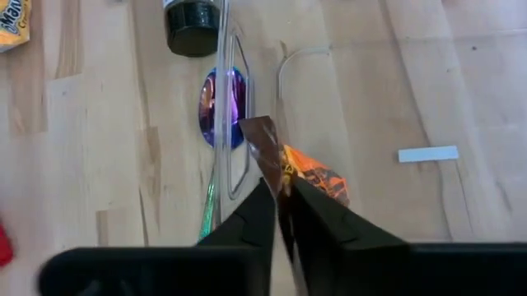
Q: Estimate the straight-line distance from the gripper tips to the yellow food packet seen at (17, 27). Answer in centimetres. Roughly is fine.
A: 29
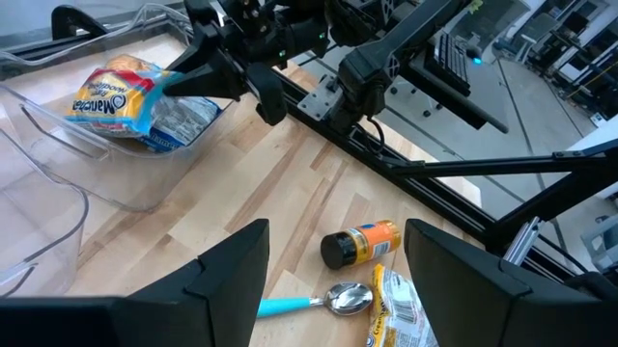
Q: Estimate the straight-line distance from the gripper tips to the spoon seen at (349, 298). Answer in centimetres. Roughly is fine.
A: 28
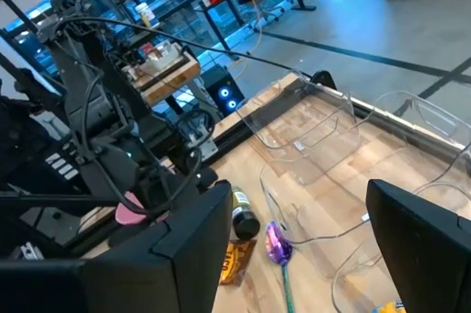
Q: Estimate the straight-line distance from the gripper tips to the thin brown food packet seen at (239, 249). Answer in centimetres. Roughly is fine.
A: 43
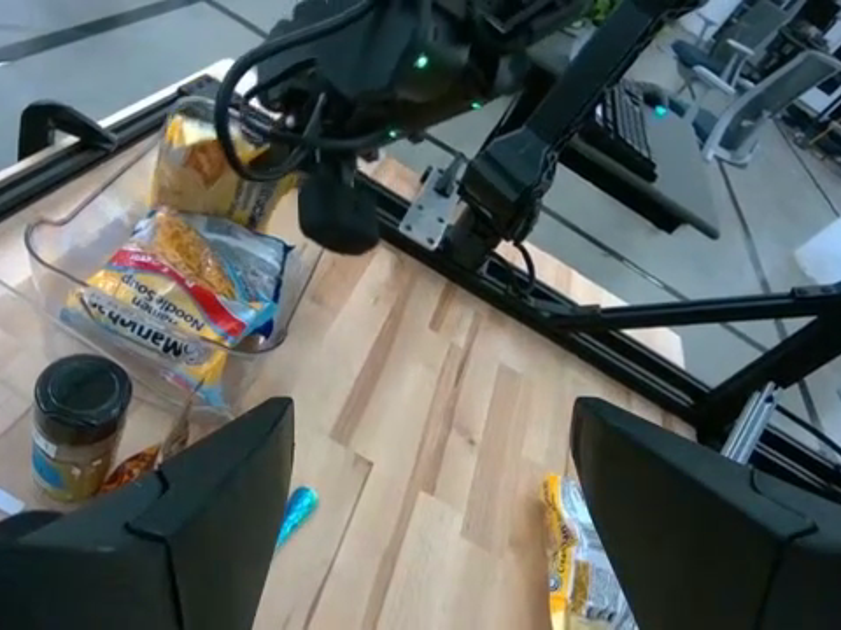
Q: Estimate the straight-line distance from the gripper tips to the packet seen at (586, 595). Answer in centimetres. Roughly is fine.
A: 39
